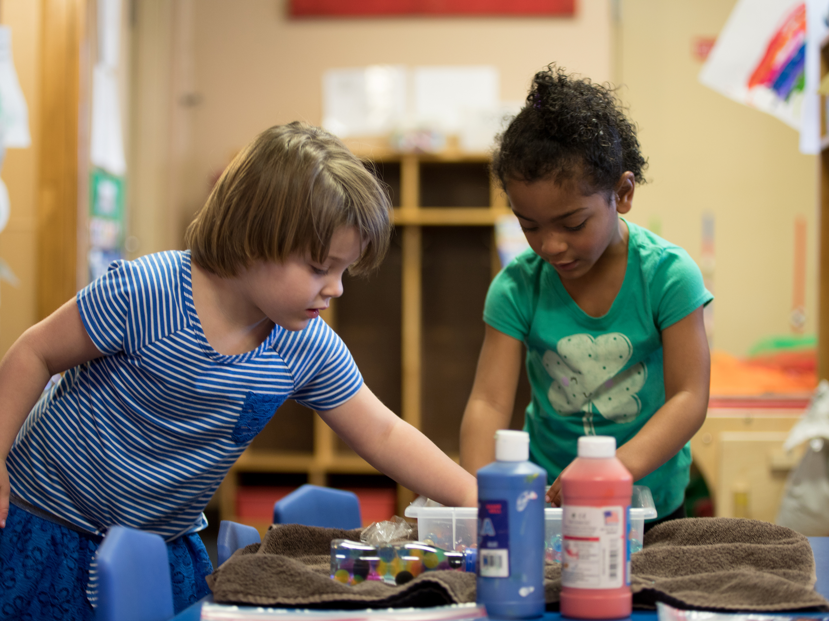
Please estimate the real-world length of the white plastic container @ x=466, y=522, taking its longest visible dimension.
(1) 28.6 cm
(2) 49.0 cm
(1)

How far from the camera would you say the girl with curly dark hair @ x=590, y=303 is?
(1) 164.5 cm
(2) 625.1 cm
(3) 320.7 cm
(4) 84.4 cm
(1)

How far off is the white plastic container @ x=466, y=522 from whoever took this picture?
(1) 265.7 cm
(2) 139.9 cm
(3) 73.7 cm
(2)

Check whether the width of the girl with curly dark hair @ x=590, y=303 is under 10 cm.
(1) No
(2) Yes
(1)

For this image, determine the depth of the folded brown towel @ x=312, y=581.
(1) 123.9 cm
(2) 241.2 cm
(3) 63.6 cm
(1)

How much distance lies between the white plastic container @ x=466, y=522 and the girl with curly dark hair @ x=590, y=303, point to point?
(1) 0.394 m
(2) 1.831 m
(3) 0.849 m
(1)

